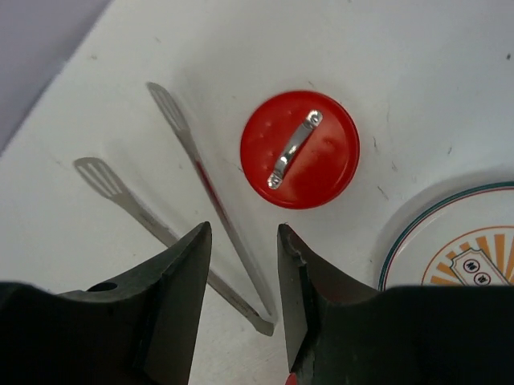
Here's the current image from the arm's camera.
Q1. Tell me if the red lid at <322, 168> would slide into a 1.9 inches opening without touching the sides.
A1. No

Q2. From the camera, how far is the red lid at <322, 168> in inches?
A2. 10.7 inches

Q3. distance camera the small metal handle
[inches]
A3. 10.5 inches

